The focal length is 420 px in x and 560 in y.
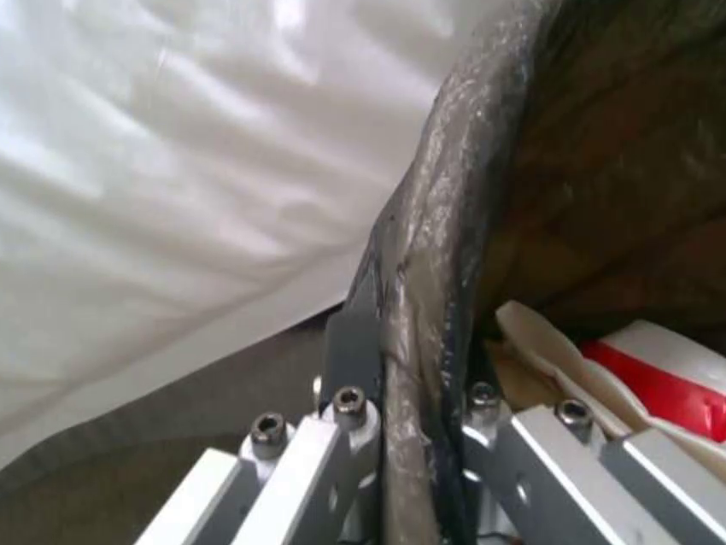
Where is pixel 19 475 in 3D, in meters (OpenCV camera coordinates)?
(-0.494, 0.219, 0.578)

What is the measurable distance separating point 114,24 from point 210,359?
20.5 centimetres

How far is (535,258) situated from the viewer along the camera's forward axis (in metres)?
0.215

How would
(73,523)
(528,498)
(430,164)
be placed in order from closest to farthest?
(528,498)
(430,164)
(73,523)

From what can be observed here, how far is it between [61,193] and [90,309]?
0.069 meters

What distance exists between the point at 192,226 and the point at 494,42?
0.234 m

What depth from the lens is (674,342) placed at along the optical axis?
226 mm

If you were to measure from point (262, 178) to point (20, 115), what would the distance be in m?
0.146

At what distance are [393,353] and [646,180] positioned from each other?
15.3cm

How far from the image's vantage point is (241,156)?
27.8cm

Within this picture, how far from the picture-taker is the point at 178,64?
0.257 m

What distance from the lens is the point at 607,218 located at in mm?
204

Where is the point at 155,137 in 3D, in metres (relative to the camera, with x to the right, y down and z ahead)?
(-0.134, -0.065, 0.266)

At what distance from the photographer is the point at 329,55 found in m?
0.267

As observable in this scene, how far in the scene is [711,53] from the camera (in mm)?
148

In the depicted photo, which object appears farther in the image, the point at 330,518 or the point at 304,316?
the point at 304,316

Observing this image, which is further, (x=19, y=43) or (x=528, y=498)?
(x=19, y=43)

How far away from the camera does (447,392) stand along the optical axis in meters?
0.104

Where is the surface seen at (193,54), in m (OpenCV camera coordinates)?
(-0.105, -0.101, 0.257)

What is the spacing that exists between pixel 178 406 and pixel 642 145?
0.556m

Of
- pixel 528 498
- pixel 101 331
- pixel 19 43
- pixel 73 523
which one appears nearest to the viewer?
pixel 528 498

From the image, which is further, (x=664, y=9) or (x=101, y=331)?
(x=101, y=331)

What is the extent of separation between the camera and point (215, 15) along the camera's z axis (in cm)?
25.3
